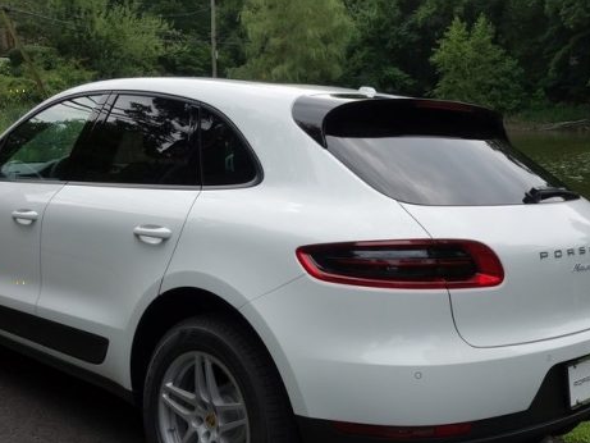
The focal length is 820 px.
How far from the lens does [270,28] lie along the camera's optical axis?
61.9 m

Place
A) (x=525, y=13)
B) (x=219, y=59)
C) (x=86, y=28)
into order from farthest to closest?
(x=219, y=59) → (x=525, y=13) → (x=86, y=28)

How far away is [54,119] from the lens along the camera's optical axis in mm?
4500

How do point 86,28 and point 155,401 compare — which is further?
point 86,28

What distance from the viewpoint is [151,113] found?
3.85 meters

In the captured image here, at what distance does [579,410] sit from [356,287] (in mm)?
1044

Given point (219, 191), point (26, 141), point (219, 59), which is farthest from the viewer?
point (219, 59)

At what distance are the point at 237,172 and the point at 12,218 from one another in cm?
161

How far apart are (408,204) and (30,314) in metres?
2.21

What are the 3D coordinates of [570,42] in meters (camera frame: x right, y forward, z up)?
(19.57, 58.89, 12.72)

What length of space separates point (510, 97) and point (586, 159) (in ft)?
99.7

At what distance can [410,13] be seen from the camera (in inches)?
2850

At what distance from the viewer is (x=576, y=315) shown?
10.4 feet

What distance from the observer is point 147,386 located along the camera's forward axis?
3.43 metres

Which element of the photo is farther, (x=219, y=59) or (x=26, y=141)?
(x=219, y=59)

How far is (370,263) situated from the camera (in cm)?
279

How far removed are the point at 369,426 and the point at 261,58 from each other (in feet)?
205

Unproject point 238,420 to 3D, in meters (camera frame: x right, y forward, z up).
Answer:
(-0.22, 3.13, -0.76)

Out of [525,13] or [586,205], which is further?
[525,13]

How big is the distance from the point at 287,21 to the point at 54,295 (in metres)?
59.7

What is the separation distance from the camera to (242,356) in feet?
9.81

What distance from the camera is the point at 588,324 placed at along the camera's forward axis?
3198mm

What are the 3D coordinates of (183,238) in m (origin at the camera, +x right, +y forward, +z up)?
(-0.45, 3.30, -0.07)
